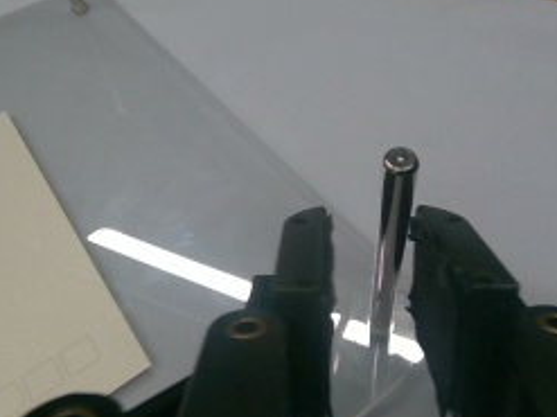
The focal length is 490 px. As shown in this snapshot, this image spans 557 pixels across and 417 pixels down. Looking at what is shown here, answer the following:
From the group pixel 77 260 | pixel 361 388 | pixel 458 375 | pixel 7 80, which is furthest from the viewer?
pixel 7 80

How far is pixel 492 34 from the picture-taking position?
217 mm

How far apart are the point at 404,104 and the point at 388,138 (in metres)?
0.02

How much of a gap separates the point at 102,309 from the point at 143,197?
43mm

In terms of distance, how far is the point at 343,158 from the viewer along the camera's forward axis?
180 millimetres

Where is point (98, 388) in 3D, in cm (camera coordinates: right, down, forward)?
(-4.8, 4.9, 13.6)

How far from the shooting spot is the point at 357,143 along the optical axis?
184 mm

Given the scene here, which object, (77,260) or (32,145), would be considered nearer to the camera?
(77,260)

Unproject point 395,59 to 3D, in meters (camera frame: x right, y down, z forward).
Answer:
(0.052, -0.066, 0.213)

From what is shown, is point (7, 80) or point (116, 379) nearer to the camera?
point (116, 379)

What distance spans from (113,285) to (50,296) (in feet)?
0.06

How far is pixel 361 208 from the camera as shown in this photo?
16.5cm

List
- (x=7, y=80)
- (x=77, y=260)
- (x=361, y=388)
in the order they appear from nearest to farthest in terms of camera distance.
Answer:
(x=361, y=388) → (x=77, y=260) → (x=7, y=80)

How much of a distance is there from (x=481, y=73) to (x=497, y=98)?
1.7cm

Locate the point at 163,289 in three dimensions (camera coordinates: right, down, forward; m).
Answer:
(-0.035, 0.025, 0.154)

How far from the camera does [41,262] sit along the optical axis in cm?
16.5

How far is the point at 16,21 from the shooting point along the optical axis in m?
0.26

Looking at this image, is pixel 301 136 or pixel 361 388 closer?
pixel 361 388

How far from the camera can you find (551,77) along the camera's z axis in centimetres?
19.5

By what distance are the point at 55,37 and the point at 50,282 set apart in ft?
0.47

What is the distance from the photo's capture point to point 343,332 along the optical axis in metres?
0.13

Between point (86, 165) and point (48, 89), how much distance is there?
0.06m

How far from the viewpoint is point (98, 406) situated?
5.8 cm
